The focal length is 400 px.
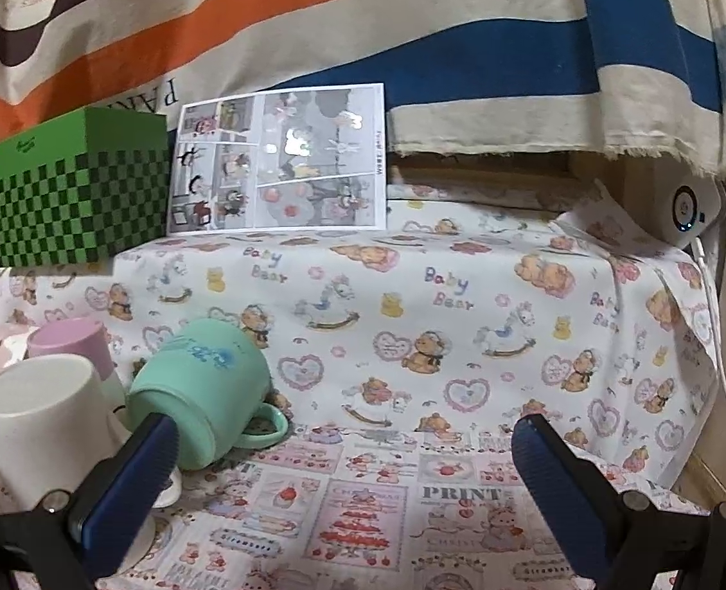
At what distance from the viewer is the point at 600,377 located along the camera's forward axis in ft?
0.91

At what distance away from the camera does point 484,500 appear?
22.8 cm

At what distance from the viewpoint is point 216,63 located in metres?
0.37

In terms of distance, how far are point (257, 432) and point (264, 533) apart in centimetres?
9.9

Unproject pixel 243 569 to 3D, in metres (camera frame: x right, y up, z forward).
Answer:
(-0.064, -0.150, 0.171)

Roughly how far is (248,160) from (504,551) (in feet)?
1.30

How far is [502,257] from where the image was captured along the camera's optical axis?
26.6cm

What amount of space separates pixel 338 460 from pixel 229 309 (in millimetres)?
142

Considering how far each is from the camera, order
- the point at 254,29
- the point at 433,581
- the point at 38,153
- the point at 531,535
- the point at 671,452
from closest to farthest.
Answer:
1. the point at 433,581
2. the point at 531,535
3. the point at 38,153
4. the point at 671,452
5. the point at 254,29

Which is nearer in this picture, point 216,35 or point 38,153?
point 38,153

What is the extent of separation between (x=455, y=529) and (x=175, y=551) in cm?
16.8

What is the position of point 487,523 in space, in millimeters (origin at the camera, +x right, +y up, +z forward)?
(79, -141, 208)

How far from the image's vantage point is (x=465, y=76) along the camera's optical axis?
282 millimetres

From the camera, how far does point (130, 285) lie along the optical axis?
29.6 cm

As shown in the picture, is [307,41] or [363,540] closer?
[363,540]

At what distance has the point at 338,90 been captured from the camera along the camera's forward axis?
14.72 inches

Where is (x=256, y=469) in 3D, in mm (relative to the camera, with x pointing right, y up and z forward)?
(-77, -127, 259)

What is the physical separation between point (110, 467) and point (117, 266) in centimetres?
27.7

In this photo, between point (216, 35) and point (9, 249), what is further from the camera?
point (216, 35)

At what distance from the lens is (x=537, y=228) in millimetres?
346

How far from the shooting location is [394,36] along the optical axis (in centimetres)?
31.6

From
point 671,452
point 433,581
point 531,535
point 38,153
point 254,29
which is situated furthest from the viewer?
point 254,29

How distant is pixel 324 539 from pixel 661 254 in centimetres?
34.7
